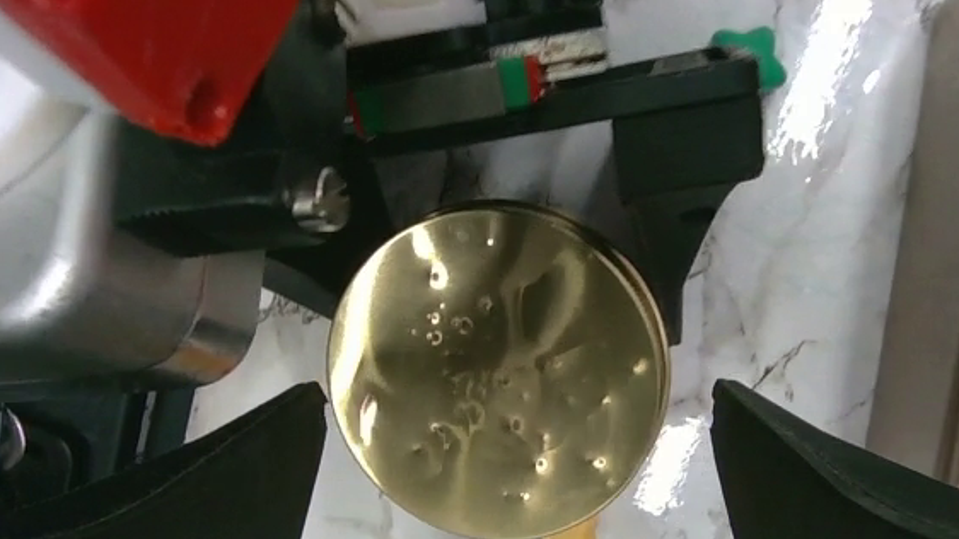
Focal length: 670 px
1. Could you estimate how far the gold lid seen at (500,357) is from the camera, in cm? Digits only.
15.9
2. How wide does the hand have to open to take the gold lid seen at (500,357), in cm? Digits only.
8.1
